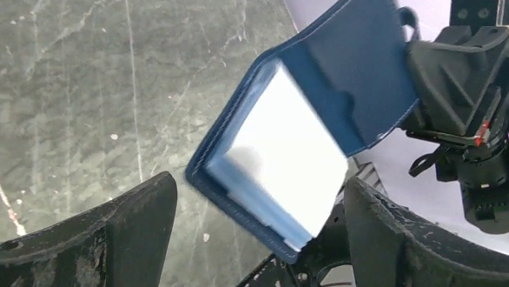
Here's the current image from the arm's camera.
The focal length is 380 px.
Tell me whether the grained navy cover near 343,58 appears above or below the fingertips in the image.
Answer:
above
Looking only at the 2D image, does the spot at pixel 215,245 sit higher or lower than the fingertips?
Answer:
lower
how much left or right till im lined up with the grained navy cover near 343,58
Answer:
4.3 cm to the right
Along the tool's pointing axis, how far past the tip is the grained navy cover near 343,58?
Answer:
8.4 cm
